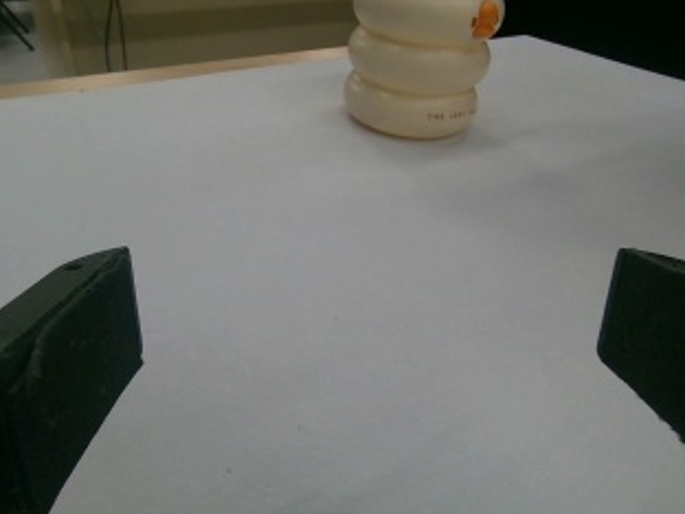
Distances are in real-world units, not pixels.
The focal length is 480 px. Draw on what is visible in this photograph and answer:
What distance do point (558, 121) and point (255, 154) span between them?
10.52 inches

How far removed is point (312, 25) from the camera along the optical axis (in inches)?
66.99

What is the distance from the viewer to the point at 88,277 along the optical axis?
0.248 ft

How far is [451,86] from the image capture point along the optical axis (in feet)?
1.073

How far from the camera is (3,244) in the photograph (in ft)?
0.693

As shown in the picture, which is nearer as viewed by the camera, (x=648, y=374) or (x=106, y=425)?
(x=648, y=374)

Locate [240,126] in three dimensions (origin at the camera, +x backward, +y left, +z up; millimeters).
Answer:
(-344, 75, 95)

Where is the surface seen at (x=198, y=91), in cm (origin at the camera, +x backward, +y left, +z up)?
(-39.3, 12.1, 13.9)

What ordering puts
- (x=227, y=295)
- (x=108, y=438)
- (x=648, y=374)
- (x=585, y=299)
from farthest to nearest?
1. (x=585, y=299)
2. (x=227, y=295)
3. (x=108, y=438)
4. (x=648, y=374)

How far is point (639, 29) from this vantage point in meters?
0.724

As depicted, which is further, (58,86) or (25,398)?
(58,86)

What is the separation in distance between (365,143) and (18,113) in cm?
24.8

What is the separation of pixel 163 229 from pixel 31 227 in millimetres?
63

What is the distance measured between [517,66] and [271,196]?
401 millimetres

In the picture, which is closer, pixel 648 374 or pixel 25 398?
pixel 25 398

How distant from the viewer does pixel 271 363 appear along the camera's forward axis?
17.6 cm

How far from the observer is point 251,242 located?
233 millimetres

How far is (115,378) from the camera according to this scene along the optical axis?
0.264 ft

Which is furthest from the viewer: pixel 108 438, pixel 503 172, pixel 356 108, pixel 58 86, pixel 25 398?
pixel 58 86

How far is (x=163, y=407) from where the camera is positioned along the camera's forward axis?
0.514 ft

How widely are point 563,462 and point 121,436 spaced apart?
14.3 cm

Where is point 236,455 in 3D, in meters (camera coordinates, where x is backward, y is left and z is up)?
(-0.147, 0.033, -0.062)

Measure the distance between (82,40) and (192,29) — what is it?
328mm
